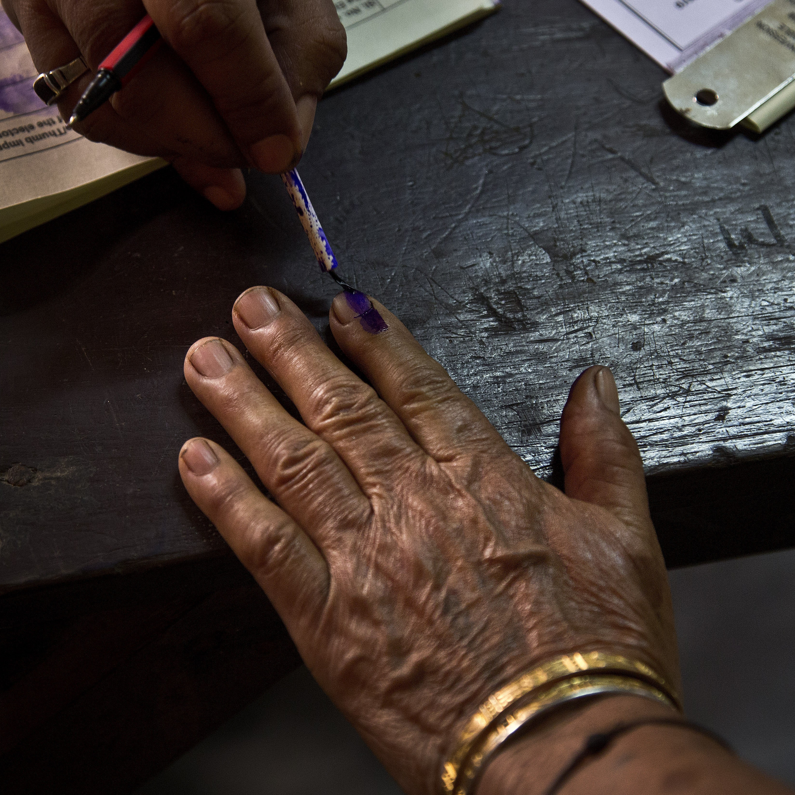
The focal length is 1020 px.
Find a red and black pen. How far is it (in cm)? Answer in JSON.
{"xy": [118, 67], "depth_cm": 32.5}
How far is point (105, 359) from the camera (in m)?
0.36
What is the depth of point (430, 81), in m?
0.44
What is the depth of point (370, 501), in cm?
33.2
